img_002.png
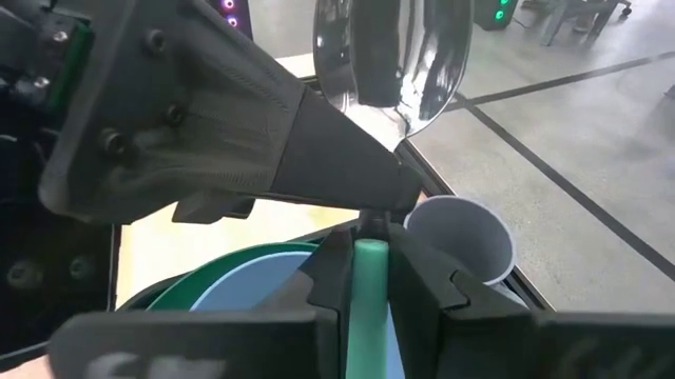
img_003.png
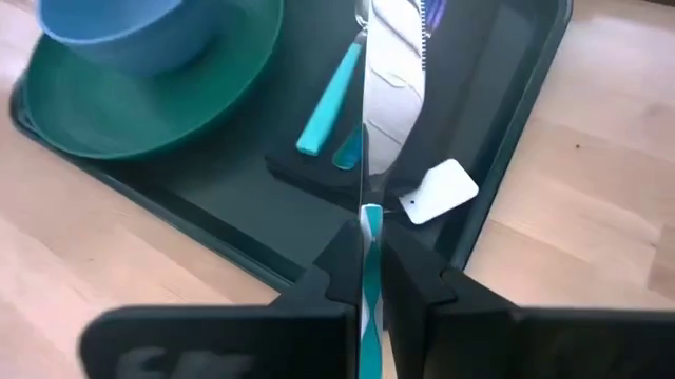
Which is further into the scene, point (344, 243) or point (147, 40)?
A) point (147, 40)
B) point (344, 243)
A) point (147, 40)
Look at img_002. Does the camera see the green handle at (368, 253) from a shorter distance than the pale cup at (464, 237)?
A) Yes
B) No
A) Yes
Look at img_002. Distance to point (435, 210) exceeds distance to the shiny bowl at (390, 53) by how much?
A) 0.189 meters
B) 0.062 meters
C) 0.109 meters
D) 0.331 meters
A) 0.189 meters
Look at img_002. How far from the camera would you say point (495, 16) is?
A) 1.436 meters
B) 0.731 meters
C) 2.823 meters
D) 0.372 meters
C) 2.823 meters
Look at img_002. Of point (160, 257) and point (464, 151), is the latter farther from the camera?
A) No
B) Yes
B) Yes
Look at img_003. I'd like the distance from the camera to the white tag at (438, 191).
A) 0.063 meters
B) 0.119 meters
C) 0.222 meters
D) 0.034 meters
C) 0.222 meters
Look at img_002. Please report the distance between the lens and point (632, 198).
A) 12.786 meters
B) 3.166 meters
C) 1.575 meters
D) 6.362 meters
C) 1.575 meters
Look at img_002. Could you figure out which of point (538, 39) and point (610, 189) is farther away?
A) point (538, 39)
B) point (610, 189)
A) point (538, 39)
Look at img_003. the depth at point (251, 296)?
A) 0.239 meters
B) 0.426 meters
A) 0.239 meters
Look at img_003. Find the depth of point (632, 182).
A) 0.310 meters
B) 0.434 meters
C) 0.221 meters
C) 0.221 meters
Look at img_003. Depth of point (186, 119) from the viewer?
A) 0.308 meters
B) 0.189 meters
A) 0.308 meters
